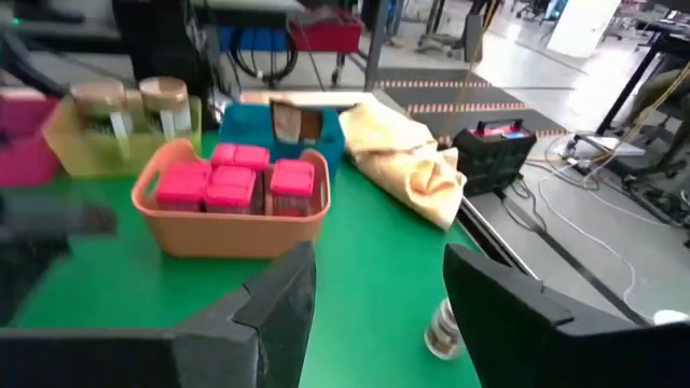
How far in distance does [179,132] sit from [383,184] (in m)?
0.31

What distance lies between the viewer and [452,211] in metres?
0.50

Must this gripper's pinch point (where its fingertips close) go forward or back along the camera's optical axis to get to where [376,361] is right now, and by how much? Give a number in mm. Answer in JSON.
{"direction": "forward", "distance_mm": 227}

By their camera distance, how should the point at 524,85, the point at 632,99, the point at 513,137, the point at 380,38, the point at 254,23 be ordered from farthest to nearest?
the point at 524,85 → the point at 632,99 → the point at 380,38 → the point at 513,137 → the point at 254,23

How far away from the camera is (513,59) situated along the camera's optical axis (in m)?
4.95

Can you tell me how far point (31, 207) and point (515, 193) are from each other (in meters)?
2.41

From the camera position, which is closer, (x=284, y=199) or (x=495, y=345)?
(x=495, y=345)

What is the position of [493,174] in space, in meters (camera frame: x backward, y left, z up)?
(-2.060, -0.846, 0.132)

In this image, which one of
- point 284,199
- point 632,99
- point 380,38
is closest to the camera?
point 284,199

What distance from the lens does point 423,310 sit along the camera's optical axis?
1.285 ft

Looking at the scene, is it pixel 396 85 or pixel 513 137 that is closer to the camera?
pixel 513 137

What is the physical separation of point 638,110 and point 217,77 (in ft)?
11.32

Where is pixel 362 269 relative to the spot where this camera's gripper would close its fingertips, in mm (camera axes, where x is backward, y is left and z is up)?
(-316, -4, -72)

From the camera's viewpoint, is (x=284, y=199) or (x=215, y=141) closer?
(x=284, y=199)

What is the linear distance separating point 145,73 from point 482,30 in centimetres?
442.6

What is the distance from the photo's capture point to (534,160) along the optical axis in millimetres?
2666

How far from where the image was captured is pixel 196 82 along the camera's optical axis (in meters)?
0.56

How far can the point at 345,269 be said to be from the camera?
0.42m

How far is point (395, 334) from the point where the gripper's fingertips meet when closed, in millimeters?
285

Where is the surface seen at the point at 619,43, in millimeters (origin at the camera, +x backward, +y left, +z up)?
(-5349, -4181, 2379)

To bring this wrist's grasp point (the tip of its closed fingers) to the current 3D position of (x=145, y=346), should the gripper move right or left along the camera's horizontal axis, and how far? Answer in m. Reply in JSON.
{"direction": "left", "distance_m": 0.031}

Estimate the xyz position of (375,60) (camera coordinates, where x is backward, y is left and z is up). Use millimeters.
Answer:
(-2639, -189, 1030)

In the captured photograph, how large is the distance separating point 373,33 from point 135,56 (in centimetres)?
203.1

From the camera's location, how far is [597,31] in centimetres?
496.0

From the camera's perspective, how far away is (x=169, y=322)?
334 mm

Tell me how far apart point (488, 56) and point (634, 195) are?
3.14m

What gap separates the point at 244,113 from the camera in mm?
576
